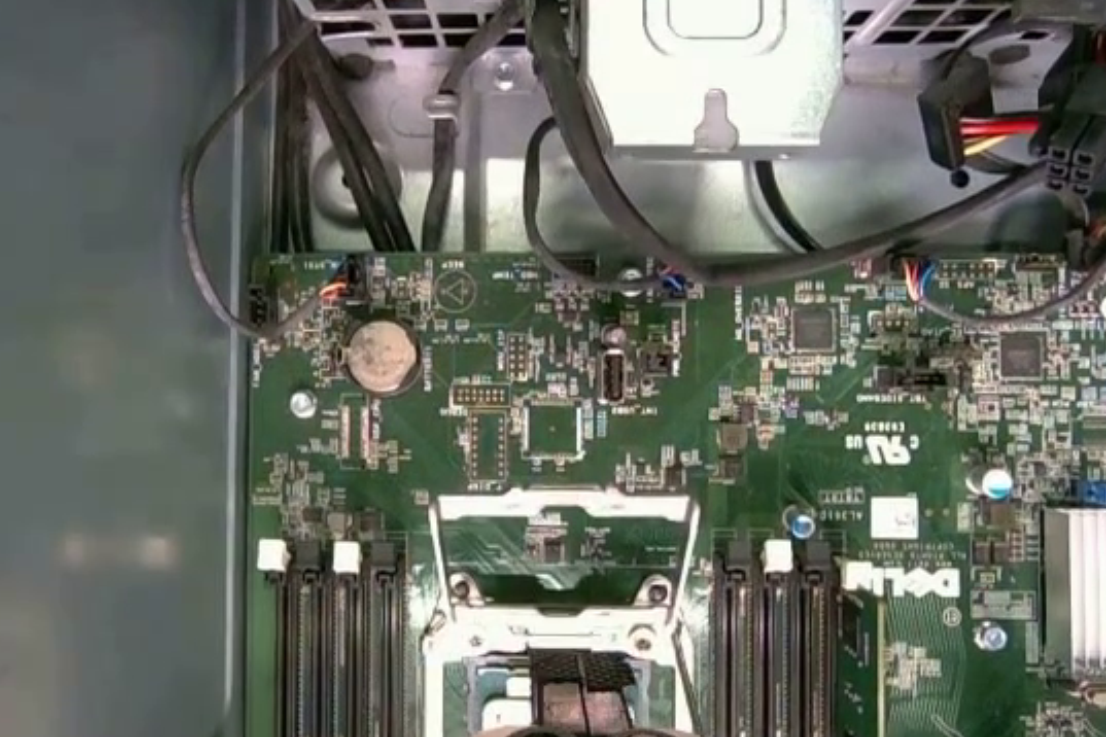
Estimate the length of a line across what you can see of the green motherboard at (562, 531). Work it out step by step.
Real span ≈ 22.8 cm
Edges: (247, 526), (1048, 540)
Span in the image = sqrt((1048 - 247)^2 + (540 - 526)^2) = 801 px
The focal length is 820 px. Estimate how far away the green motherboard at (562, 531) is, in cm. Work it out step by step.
Depth = focal length * real span / span in the image = 820 * 22.8 / 801 = 23.3 cm
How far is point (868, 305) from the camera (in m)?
0.23
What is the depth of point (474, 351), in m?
0.23
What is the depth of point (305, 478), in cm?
23.6
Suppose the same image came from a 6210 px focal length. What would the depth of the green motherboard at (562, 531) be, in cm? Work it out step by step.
Depth = focal length * real span / span in the image = 6210 * 22.8 / 801 = 176.8 cm
